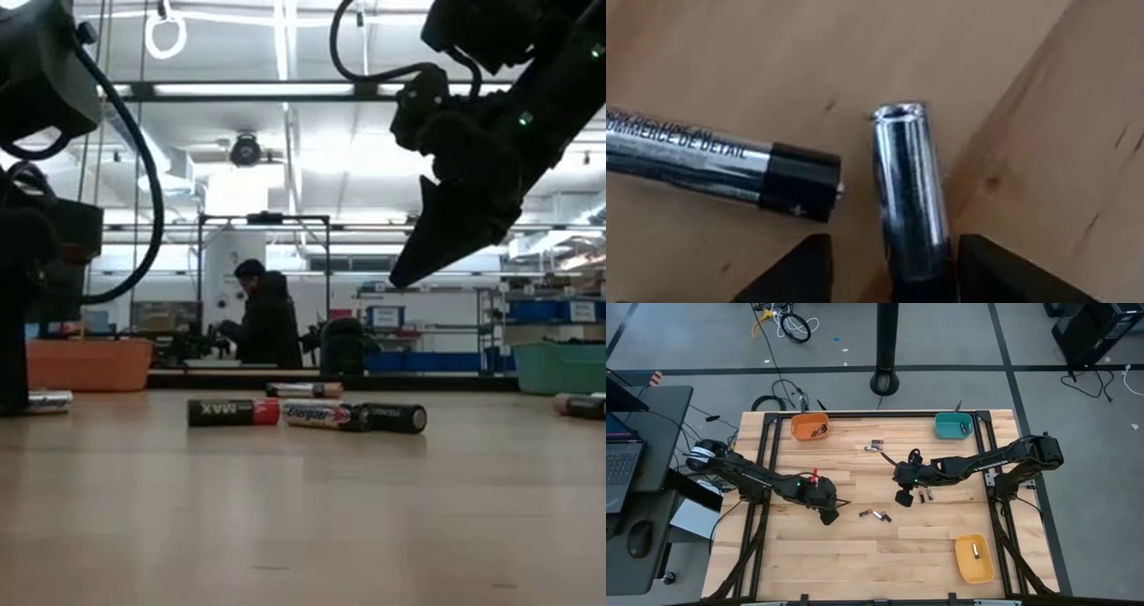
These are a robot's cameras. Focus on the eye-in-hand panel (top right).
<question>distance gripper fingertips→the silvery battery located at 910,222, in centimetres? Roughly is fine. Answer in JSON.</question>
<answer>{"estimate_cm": 2}</answer>
